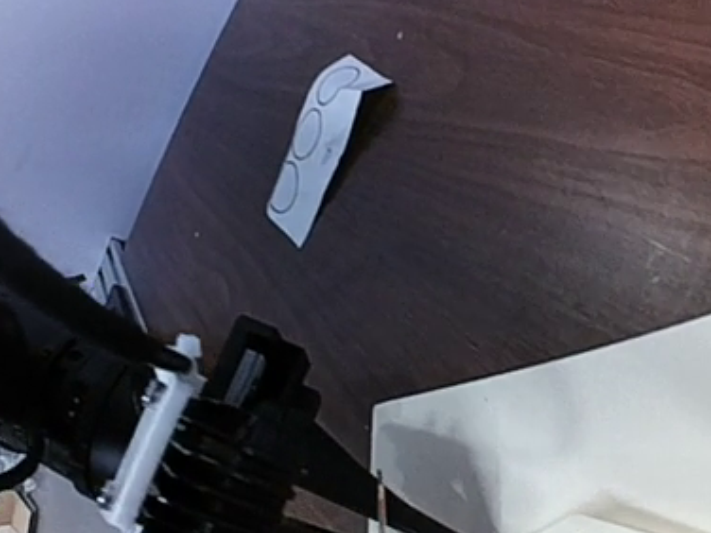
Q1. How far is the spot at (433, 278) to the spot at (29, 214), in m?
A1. 0.582m

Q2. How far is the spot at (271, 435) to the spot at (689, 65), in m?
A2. 0.182m

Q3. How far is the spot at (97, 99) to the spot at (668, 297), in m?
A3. 0.646m

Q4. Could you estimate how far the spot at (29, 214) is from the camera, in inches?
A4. 26.7in

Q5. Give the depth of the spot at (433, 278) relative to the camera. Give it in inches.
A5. 10.7in

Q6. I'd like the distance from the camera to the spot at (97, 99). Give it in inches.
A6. 26.0in

